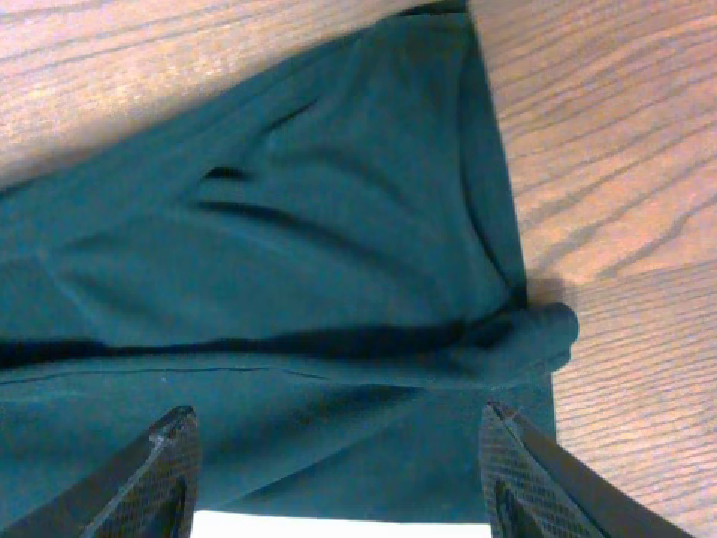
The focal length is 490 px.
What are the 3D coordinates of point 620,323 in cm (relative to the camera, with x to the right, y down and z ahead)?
(13.9, 2.9, 26.3)

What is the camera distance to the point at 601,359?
0.867 feet

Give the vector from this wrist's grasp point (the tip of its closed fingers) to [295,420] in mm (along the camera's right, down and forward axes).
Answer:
(-32, 53, 183)

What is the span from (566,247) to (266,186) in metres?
0.169

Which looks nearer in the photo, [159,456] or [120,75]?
[159,456]

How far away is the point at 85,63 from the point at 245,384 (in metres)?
0.218

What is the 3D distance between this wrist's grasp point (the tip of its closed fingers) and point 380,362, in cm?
17.8

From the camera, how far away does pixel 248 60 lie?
277mm

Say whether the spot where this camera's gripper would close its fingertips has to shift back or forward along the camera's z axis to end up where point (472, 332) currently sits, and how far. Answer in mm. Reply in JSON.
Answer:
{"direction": "forward", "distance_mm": 173}

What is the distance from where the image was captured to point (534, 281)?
266 mm

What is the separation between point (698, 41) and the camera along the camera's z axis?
256 millimetres

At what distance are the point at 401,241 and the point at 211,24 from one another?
0.554 feet

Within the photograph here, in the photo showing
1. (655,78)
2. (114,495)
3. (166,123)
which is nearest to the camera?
(114,495)

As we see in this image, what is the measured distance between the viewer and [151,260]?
11.21 inches

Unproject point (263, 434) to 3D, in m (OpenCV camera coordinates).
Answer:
(-0.055, 0.096, 0.279)

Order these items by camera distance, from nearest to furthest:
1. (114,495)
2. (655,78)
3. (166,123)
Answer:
(114,495)
(655,78)
(166,123)

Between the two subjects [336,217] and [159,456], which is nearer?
[159,456]

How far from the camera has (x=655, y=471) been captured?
0.864ft

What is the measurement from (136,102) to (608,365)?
308 millimetres

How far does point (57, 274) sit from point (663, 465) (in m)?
0.363

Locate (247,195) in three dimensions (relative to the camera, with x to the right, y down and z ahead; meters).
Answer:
(-0.065, -0.043, 0.279)

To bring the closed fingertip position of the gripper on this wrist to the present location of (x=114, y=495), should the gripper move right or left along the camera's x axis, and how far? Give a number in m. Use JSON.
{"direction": "left", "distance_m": 0.027}

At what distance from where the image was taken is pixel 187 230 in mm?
283

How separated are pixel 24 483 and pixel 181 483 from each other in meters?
0.290

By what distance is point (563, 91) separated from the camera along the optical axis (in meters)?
0.262

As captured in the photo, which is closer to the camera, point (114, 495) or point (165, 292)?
point (114, 495)

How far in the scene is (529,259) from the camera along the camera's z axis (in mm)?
266
